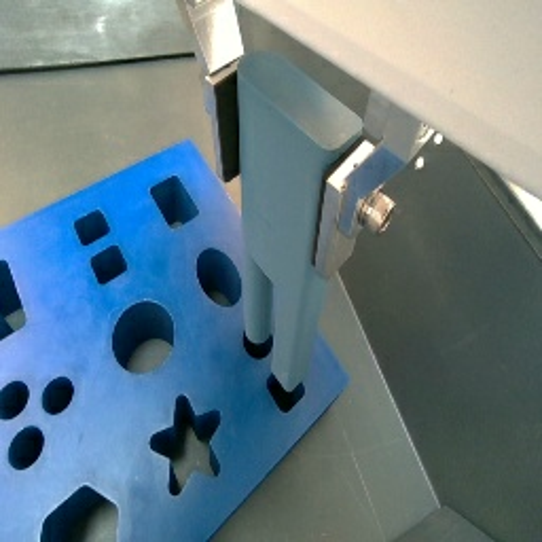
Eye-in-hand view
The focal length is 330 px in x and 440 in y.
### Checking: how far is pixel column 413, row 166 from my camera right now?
27.3 cm

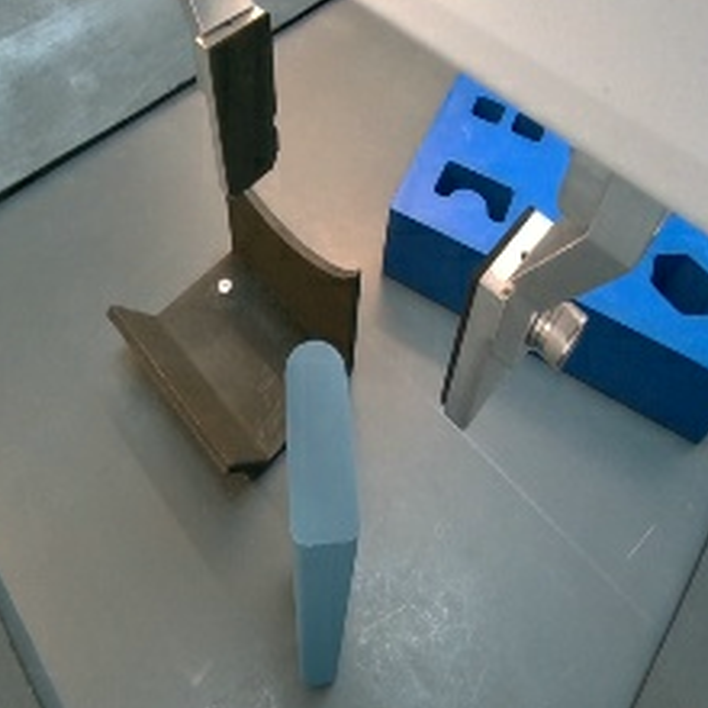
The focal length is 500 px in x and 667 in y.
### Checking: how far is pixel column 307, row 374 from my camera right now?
15.8 cm

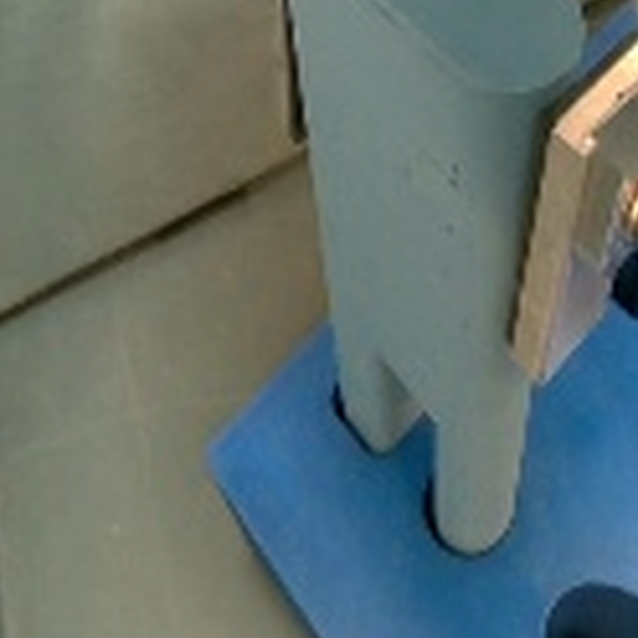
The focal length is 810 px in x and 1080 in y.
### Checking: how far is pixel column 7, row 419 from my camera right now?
30.2 cm

